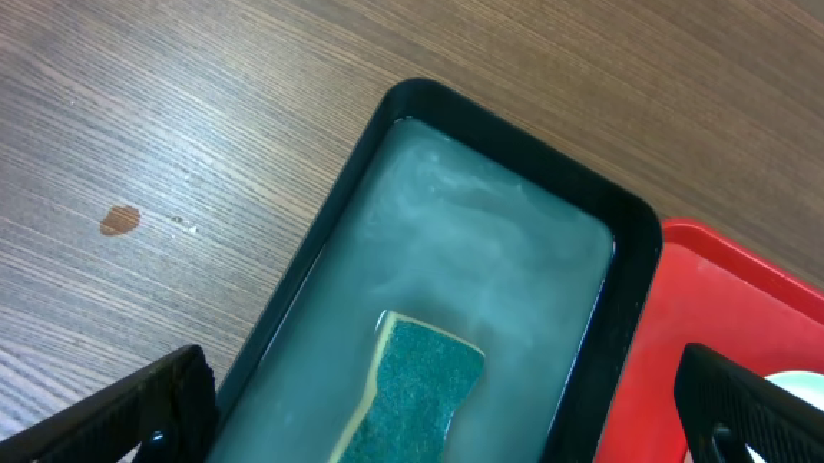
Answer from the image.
In the gripper's forward direction, the gap from the tips to the green sponge measures 0.111 m.
The red tray at <728, 303> is positioned to the gripper's right.
The distance separating the black tray at <420, 99> from the fingertips is 0.205 m.
The red tray at <728, 303> lies ahead of the gripper tips, along the gripper axis, by 0.192 m.
The lateral offset of the green sponge from the gripper fingertips is 0.009 m to the left.
